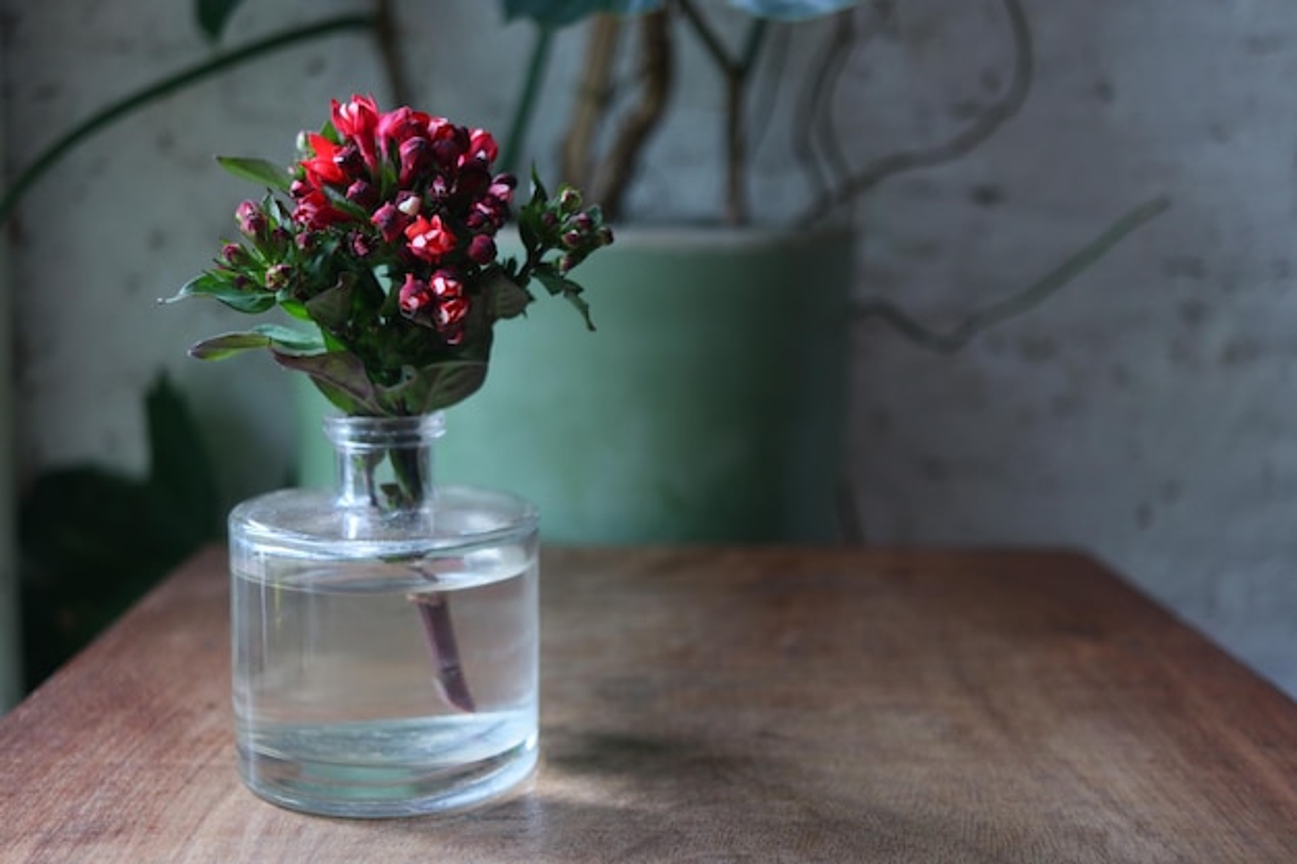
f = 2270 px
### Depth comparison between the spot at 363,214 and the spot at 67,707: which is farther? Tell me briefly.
The spot at 67,707 is the more distant one.

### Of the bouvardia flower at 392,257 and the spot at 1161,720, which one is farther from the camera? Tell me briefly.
The spot at 1161,720 sits farther back.

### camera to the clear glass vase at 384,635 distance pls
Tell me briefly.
Estimated at 69.7 centimeters.

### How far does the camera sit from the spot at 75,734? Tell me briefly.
76.5 centimeters.

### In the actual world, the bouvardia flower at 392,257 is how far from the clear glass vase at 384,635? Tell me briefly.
The distance is about 11.8 centimeters.

